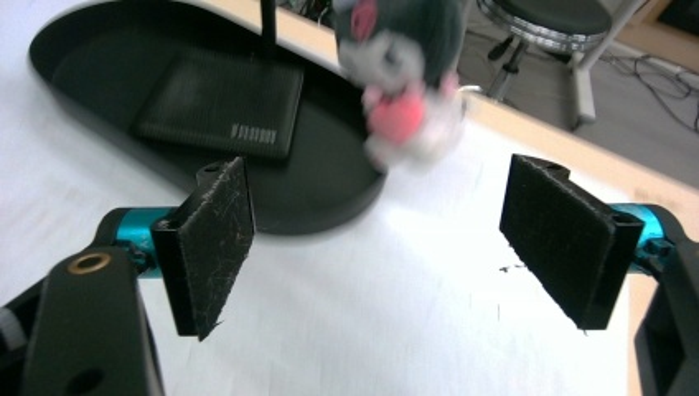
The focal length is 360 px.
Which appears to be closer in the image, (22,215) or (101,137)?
(22,215)

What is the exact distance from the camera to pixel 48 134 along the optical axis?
10.05 inches

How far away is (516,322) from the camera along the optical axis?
0.731 ft

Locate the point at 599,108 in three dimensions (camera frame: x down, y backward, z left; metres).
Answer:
(-0.382, -1.519, -1.069)

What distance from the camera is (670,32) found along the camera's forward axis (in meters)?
1.828

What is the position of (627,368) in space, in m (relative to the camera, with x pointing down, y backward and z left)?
(0.104, -0.216, -0.169)

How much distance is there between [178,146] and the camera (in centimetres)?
25.8

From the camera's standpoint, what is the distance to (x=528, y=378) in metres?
0.204

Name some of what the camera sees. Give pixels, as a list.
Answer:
- plush toy (403, 73)

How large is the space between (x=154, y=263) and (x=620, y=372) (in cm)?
26.3

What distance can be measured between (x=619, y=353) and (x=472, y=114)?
230mm

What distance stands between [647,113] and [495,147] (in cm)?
173.0

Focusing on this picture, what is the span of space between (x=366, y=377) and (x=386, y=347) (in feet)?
0.065

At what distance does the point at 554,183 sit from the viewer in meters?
0.091

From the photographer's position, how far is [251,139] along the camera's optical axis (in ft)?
0.859

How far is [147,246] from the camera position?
0.258 ft

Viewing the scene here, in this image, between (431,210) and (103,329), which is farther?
(431,210)

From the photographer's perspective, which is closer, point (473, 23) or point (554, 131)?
point (554, 131)
